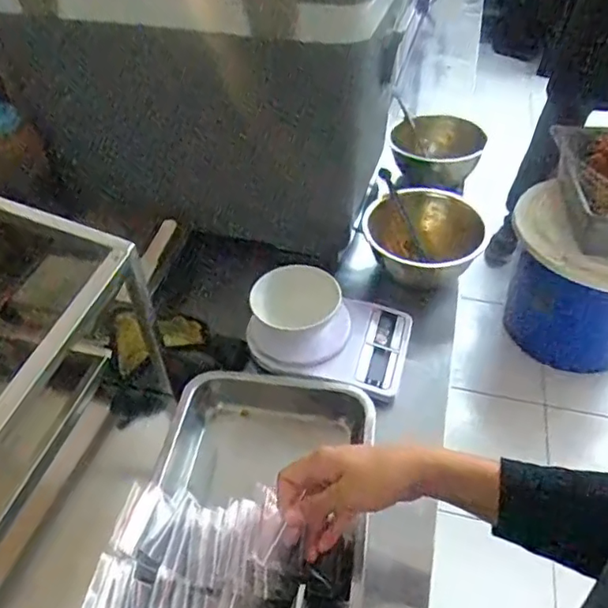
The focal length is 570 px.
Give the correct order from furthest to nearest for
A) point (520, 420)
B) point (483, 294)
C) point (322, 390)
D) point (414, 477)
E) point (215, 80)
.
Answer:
point (483, 294), point (520, 420), point (215, 80), point (322, 390), point (414, 477)

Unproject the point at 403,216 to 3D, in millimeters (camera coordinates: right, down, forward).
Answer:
(145, -126, 819)

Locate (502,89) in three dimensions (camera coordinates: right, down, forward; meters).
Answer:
(0.858, -0.926, 2.447)

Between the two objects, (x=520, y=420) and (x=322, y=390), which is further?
(x=520, y=420)

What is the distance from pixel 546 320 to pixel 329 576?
1.394 metres

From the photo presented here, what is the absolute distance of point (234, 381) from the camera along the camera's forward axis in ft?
2.057

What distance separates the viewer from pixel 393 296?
79.1cm

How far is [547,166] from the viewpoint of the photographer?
1.754 meters

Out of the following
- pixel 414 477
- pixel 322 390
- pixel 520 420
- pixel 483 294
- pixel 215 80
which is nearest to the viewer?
pixel 414 477

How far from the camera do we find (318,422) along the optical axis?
2.098ft

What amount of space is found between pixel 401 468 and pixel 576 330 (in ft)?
4.695

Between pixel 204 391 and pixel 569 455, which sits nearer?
pixel 204 391

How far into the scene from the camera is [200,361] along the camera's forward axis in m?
0.654

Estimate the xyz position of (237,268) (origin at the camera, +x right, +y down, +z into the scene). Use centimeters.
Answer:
(-10.1, -5.5, 85.9)

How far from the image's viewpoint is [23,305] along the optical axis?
70.2 cm

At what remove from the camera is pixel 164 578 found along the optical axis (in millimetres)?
477

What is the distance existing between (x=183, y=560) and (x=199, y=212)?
0.490 meters

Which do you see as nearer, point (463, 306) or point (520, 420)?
point (520, 420)

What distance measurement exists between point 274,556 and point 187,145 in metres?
0.548

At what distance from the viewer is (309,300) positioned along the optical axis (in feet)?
2.225

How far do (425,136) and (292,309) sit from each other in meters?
0.519

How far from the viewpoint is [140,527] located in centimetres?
50.1

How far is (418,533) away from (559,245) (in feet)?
3.525
